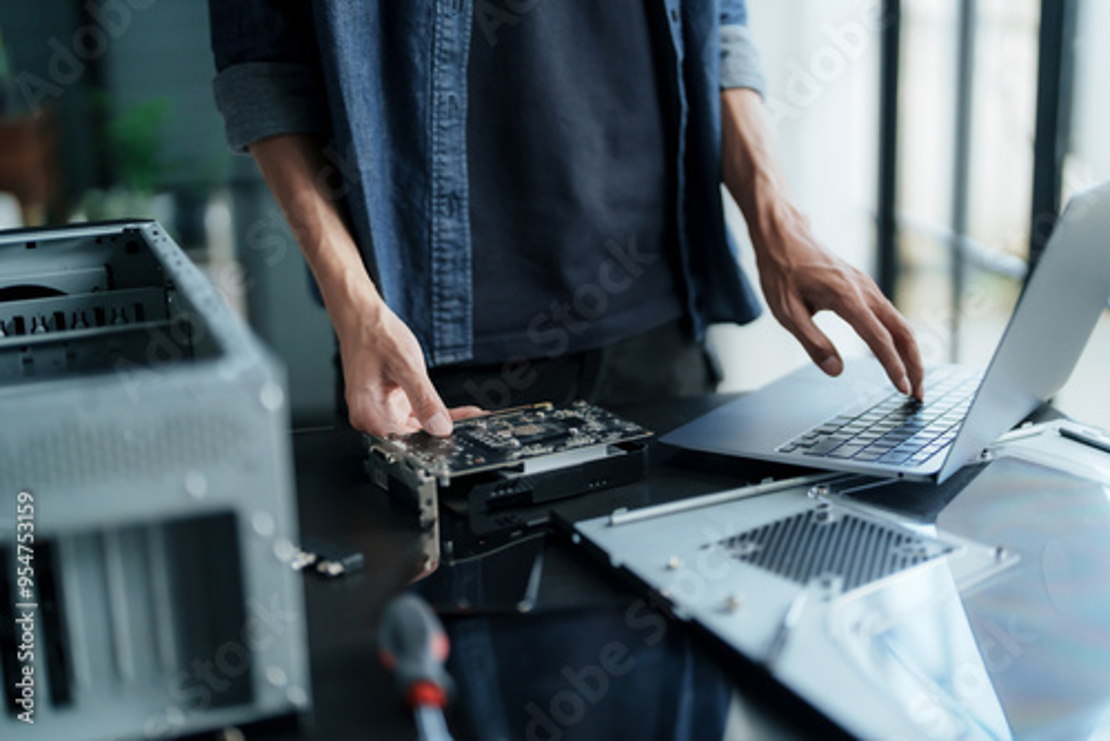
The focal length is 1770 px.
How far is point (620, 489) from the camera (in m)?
1.305
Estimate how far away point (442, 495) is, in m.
1.282
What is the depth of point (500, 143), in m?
1.566
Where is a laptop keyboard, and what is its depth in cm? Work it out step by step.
Position in the image: (897, 424)
Opposite edges: (780, 451), (982, 378)
Span in pixels = sqrt((982 - 780)^2 + (451 - 378)^2) = 215 px
Physical span ≈ 16.7 cm
Distance = focal length * physical span / span in pixels = 1770 * 16.7 / 215 = 137.5 cm
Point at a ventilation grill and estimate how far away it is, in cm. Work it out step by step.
Position in the image: (833, 549)
Opposite edges: (720, 544), (949, 551)
Span in pixels = sqrt((949 - 720)^2 + (551 - 544)^2) = 229 px
Physical span ≈ 14.9 cm
Distance = focal length * physical span / span in pixels = 1770 * 14.9 / 229 = 115.2 cm
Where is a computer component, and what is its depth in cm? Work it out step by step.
Position in the image: (505, 471)
Opposite edges: (382, 489), (649, 435)
Span in pixels = sqrt((649 - 382)^2 + (489 - 435)^2) = 272 px
Physical span ≈ 19.6 cm
Distance = focal length * physical span / span in pixels = 1770 * 19.6 / 272 = 127.5 cm
